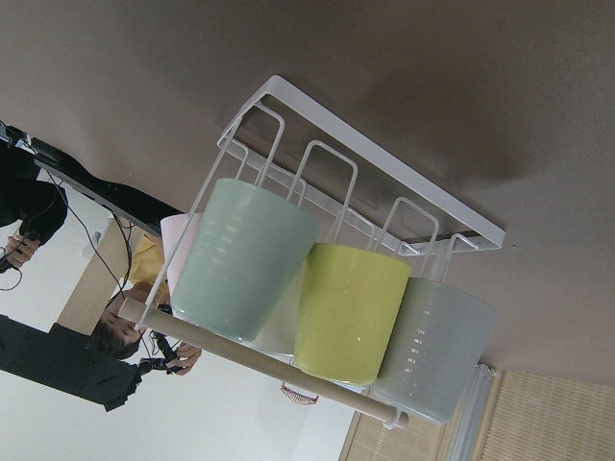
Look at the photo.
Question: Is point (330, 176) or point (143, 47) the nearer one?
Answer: Point (143, 47)

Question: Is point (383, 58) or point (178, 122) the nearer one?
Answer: Point (383, 58)

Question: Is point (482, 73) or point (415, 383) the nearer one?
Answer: Point (482, 73)

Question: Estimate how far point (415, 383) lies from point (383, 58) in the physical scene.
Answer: 0.198 m

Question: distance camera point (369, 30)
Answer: 0.225 m

